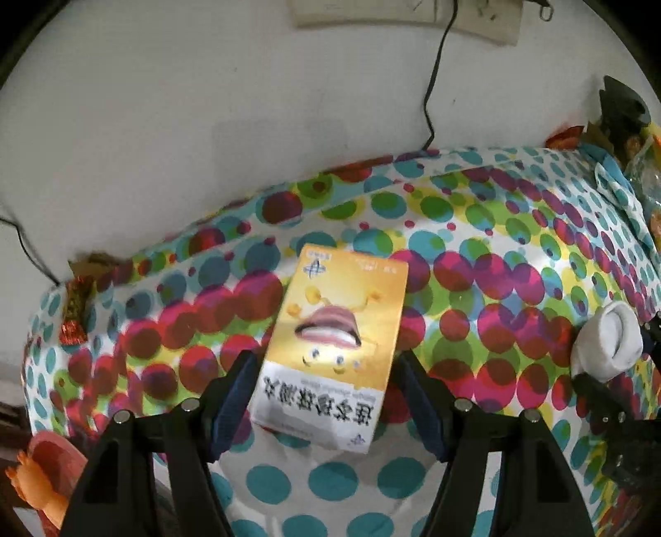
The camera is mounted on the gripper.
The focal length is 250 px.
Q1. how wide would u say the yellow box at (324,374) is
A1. 5.1 cm

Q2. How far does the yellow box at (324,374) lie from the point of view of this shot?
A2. 9.6 cm or so.

